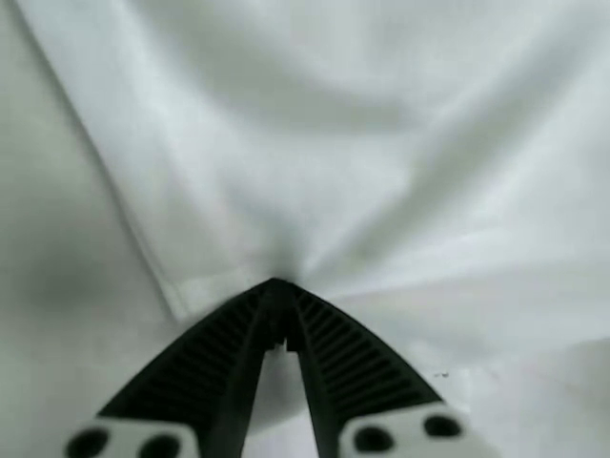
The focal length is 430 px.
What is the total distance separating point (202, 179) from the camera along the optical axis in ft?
0.39

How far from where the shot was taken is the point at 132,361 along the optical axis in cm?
12.6

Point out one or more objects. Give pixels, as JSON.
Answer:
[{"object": "white shirt", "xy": [335, 144]}]

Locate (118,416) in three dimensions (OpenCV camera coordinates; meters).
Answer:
(-0.035, 0.035, 0.080)

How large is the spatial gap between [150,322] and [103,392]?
31 millimetres

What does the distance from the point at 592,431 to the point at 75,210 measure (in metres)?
0.17

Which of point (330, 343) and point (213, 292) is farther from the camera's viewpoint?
point (213, 292)

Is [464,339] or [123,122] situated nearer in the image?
[123,122]

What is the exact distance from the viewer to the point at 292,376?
0.14 meters

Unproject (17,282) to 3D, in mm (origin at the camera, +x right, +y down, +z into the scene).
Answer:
(-76, 14, 114)

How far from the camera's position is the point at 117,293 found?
0.385 feet

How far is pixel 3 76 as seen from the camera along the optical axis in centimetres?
9.3

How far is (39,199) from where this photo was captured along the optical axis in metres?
0.11

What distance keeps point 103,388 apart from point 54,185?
2.46 inches

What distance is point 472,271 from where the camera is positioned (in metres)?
0.14

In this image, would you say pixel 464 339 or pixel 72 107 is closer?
pixel 72 107

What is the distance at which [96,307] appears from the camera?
0.12 metres
